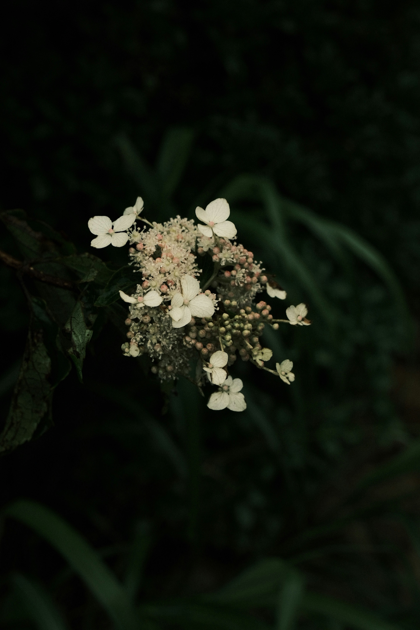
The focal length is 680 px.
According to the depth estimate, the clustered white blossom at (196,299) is 36.0 cm from the camera.
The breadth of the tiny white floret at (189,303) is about 2.6 cm.
